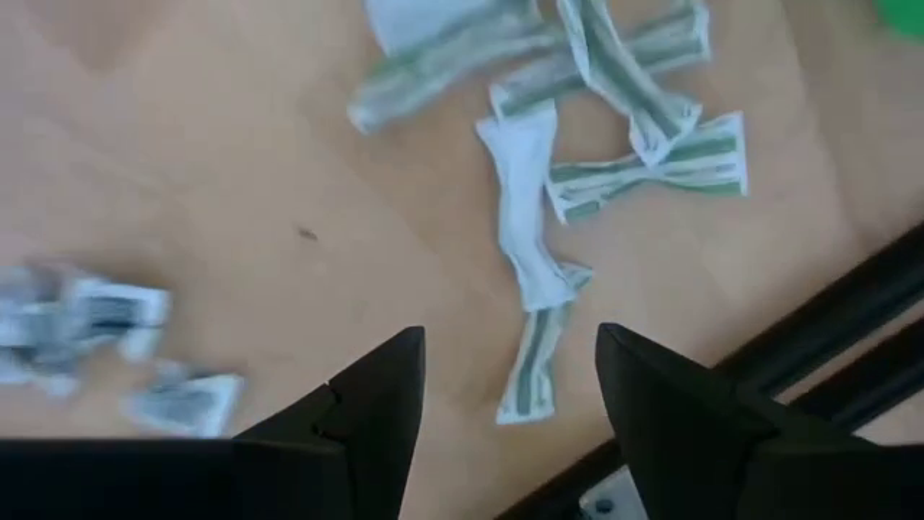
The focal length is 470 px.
### Side offset from my fingertips to the green-striped packet at (703, 168)?
right by 3.8 inches

### How far into the scene is the green-striped packet at (703, 168), counting from the camera?
8.2 inches

### Vertical offset of the green-striped packet at (703, 168) w.r.t. gripper axis, gripper frame.
up by 0.9 inches

